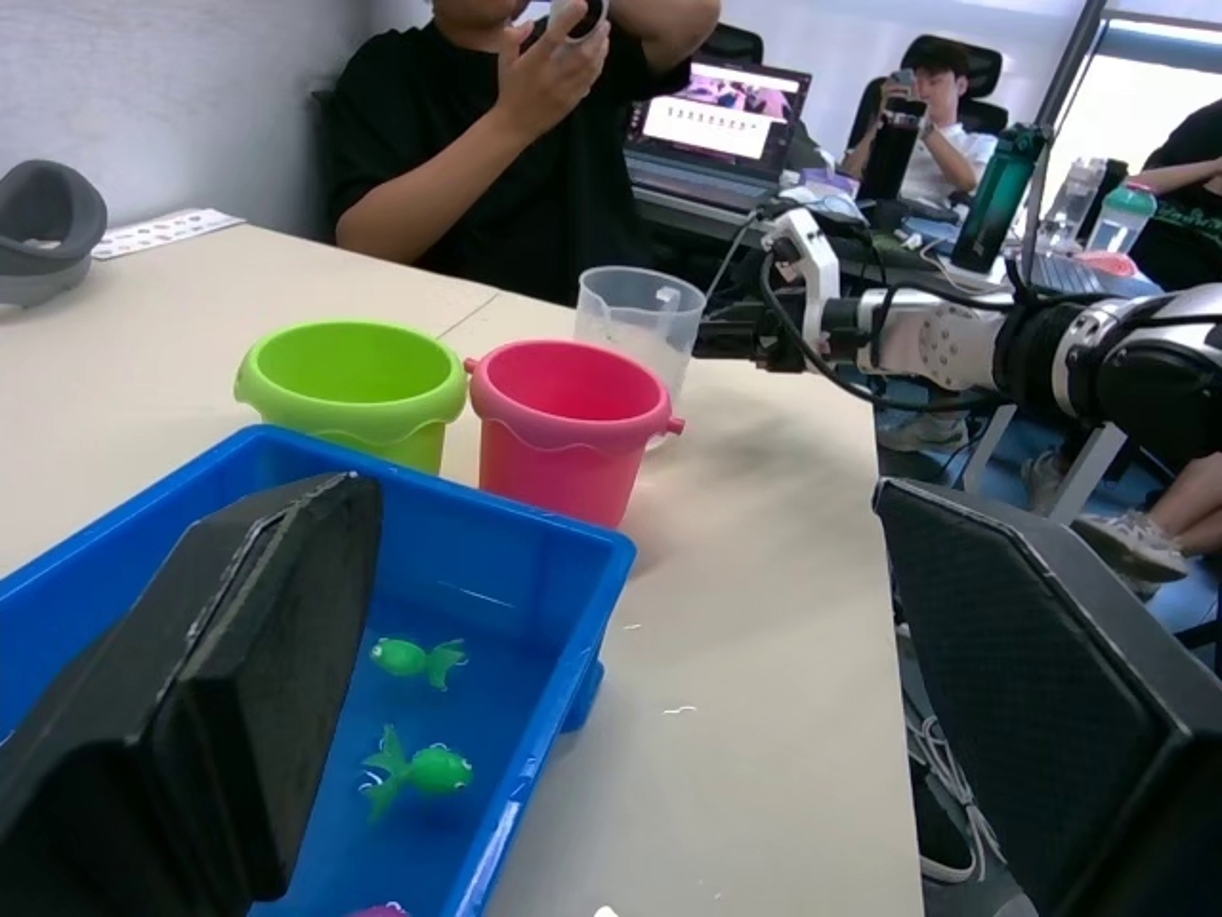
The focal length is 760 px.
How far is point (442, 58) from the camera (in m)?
0.911
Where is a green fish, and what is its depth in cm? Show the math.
Location: (401, 658)
Edge pixels: (376, 663), (455, 665)
Size in pixels = √((455 - 376)² + (665 - 663)²) = 79 px
True size ≈ 3.2 cm
Distance from the camera = focal length × true size / size in pixels = 760 × 3.2 / 79 = 30.8 cm
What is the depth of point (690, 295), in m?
0.518
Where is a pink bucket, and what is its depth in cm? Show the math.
Location: (548, 449)
Edge pixels: (471, 398), (644, 449)
Size in pixels = √((644 - 471)² + (449 - 398)²) = 180 px
True size ≈ 9.0 cm
Distance from the camera = focal length × true size / size in pixels = 760 × 9.0 / 180 = 38.0 cm
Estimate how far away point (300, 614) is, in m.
0.068
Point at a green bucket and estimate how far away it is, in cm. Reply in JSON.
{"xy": [333, 371], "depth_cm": 43.2}
